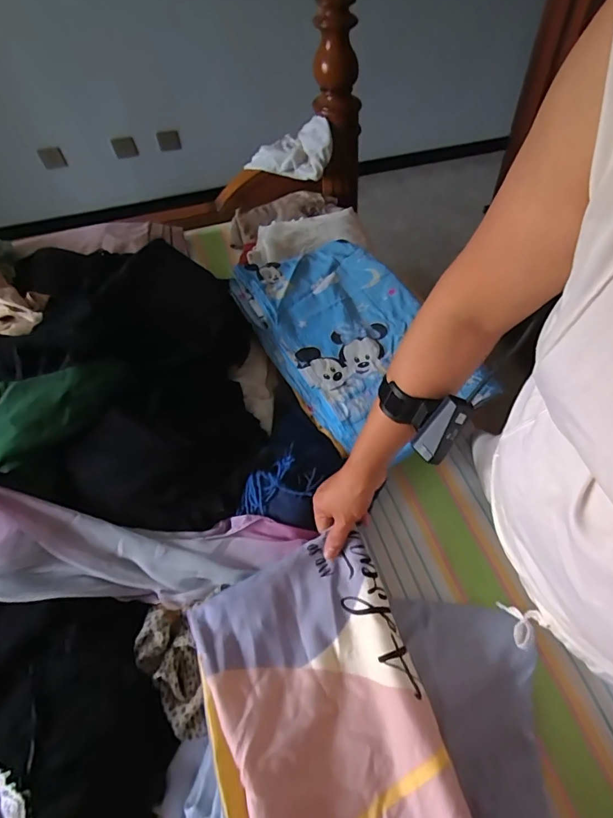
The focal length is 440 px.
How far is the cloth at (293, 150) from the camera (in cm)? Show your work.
Opposite edges: (244, 169), (327, 121)
True span ≈ 24.2 cm
Span in the image = √((327 − 244)² + (169 − 121)²) = 96 px
Distance from the camera = focal length × true span / span in the image = 440 × 24.2 / 96 = 110.9 cm
